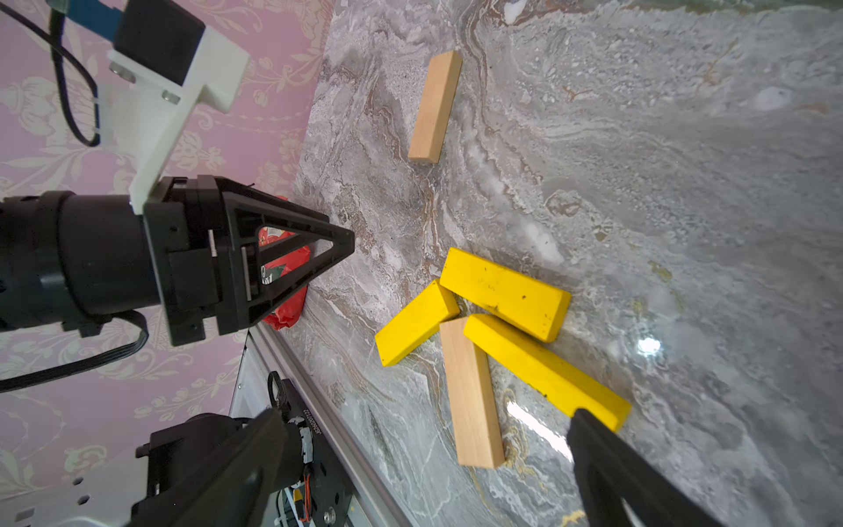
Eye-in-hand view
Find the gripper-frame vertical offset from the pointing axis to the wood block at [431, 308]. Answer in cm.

down: 5.1 cm

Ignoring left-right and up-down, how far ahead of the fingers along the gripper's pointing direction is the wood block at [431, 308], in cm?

13.2 cm

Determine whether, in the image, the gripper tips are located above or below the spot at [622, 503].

above

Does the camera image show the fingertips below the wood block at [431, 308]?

yes

